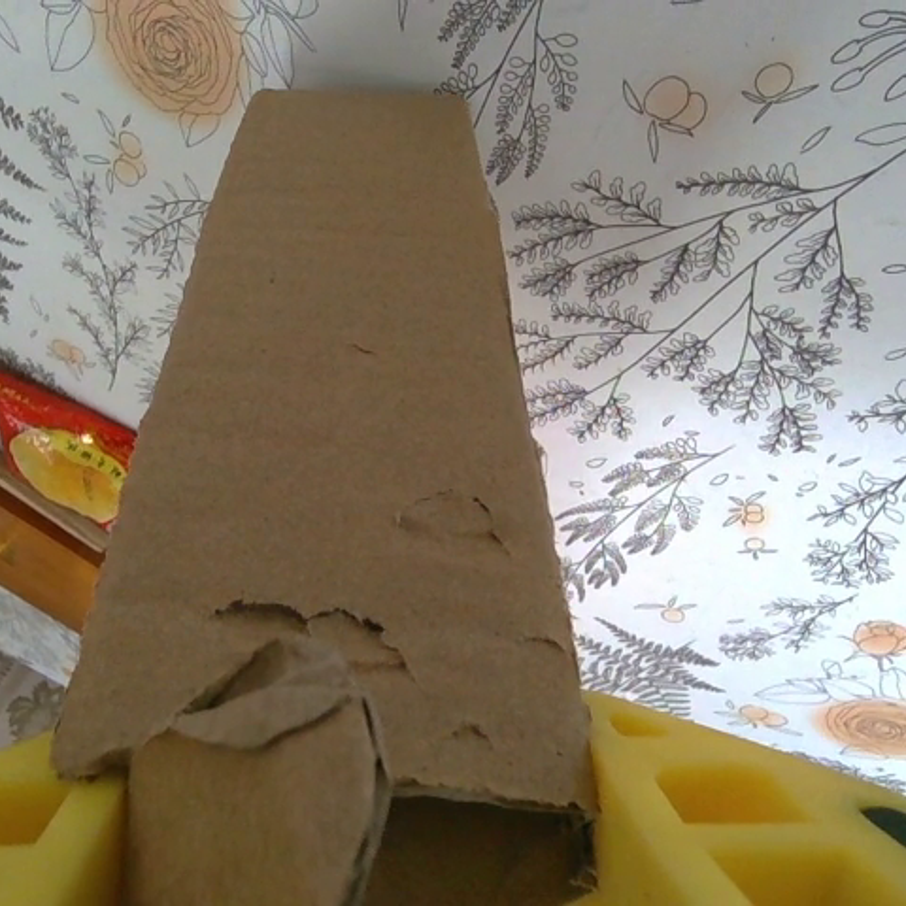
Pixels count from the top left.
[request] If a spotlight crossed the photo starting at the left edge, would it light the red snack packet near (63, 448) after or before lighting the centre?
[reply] before
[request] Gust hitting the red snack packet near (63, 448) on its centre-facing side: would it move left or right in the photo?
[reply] left
